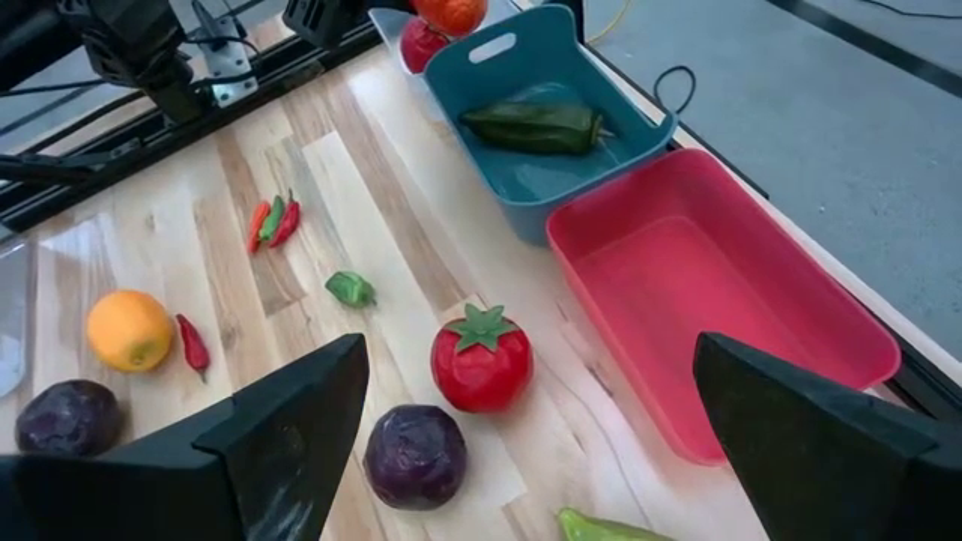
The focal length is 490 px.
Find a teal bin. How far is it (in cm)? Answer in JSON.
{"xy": [519, 60], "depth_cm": 46.6}
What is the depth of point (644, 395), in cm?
29.4
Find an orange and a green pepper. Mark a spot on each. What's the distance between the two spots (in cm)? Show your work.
Orange: pixel (128, 320), depth ≈ 39.6 cm
Green pepper: pixel (535, 128), depth ≈ 43.3 cm
Gap in the image plane ≈ 37.5 cm
Depth gap = 43.3 - 39.6 = 3.7 cm
Total distance = √(gap in the image plane² + depth gap²) = √(37.5² + 3.7²) = 37.7 cm
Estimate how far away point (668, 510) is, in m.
0.294
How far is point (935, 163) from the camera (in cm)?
124.8
